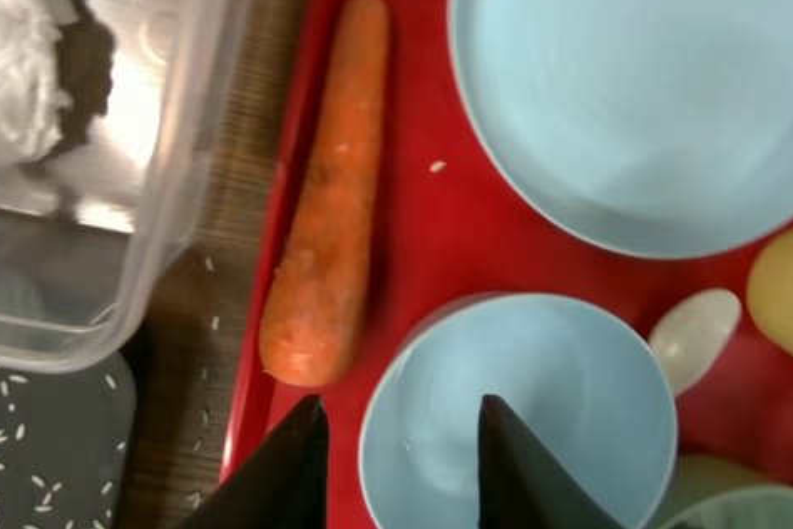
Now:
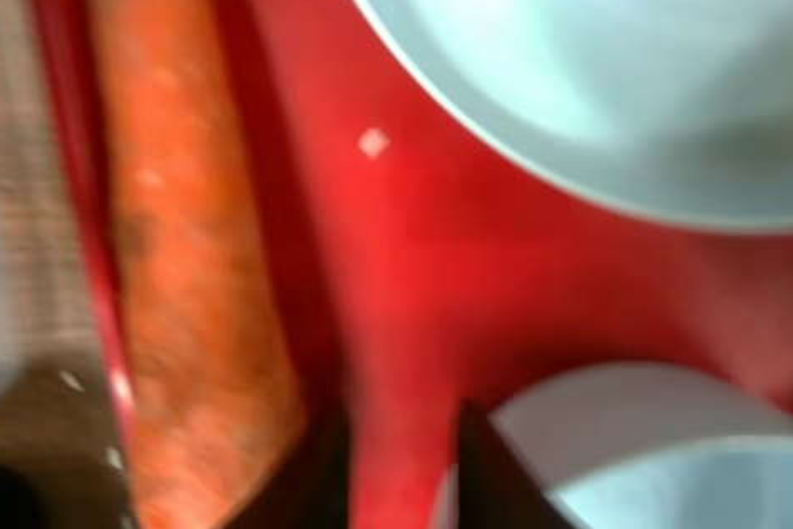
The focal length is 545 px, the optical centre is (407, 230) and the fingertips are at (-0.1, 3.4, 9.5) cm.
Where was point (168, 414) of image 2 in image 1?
[313, 271]
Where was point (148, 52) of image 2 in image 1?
[359, 91]
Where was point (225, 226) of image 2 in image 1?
[368, 183]
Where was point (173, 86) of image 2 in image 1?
[366, 110]
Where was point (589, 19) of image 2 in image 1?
[560, 135]
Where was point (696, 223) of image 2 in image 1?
[590, 240]
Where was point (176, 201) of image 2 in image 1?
[352, 164]
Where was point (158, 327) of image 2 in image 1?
[322, 224]
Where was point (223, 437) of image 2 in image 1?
[338, 291]
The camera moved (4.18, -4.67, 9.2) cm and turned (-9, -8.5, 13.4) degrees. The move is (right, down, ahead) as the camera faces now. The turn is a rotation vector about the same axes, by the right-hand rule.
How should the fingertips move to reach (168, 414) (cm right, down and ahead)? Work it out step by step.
In image 1: (313, 271)
Lens distortion: small
Corrected for the turn = (313, 271) rotated by (9, 8.5, -13.4) degrees = (396, 197)
Parallax in x = 396 - 168 = 228 px
Pixels from centre = 396 - 407 = -11 px
Depth = (focal length · move right - pixels from centre · move ahead) / parallax = (545 · 4.18 - (-11) · 9.2) / 228 = (2278.1 - (-101.2)) / 228 = 2379.3 / 228 = 10.4 cm
Right of the camera = (x - centre x) · depth / focal length = (168 - 407) · 10.4 / 545 = -4.6 cm
Down from the camera = (y - centre y) · depth / focal length = (414 - 230) · 10.4 / 545 = 3.5 cm
From the fingertips = (right, down, depth) - fingertips = (-4.6, 3.5, 10.4) - (-0.1, 3.4, 9.5) = (-4.5, 0.1, 0.9) cm
If I closed now, would that point be between the fingertips? maybe
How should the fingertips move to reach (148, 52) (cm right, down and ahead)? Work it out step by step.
In image 1: (359, 91)
Lens distortion: small
Corrected for the turn = (359, 91) rotated by (9, 8.5, -13.4) degrees = (396, 4)
Parallax in x = 396 - 148 = 248 px
Pixels from centre = 396 - 407 = -11 px
Depth = (focal length · move right - pixels from centre · move ahead) / parallax = (545 · 4.18 - (-11) · 9.2) / 248 = (2278.1 - (-101.2)) / 248 = 2379.3 / 248 = 9.6 cm
Right of the camera = (x - centre x) · depth / focal length = (148 - 407) · 9.6 / 545 = -4.6 cm
Down from the camera = (y - centre y) · depth / focal length = (52 - 230) · 9.6 / 545 = -3.1 cm
From the fingertips = (right, down, depth) - fingertips = (-4.6, -3.1, 9.6) - (-0.1, 3.4, 9.5) = (-4.5, -6.5, 0.1) cm
If I closed now, would that point be between the fingertips? no
